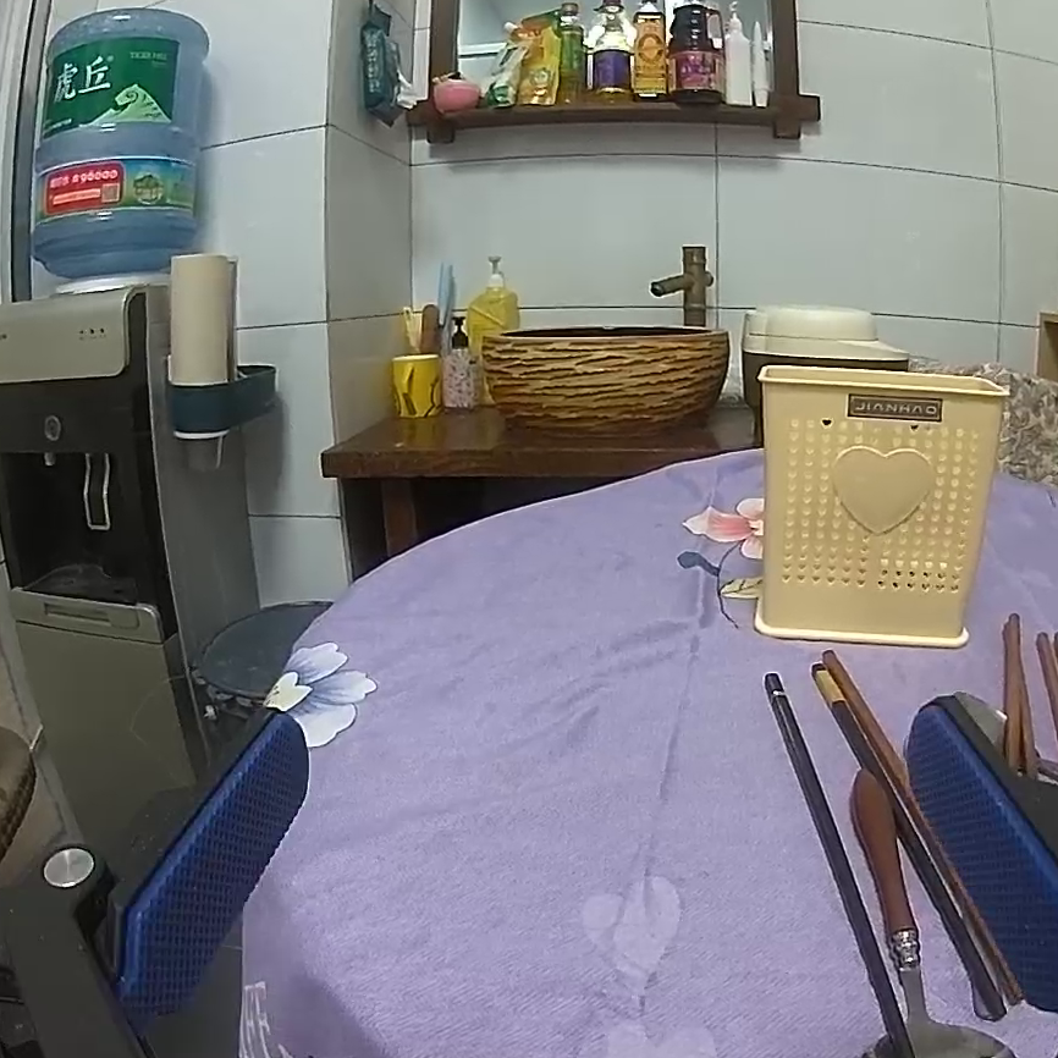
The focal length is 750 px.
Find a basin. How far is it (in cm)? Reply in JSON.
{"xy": [605, 373], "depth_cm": 99.4}
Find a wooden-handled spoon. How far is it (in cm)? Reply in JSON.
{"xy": [903, 910], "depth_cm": 21.6}
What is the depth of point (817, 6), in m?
1.211
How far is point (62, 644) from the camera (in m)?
0.860
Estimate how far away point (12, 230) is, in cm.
83.7
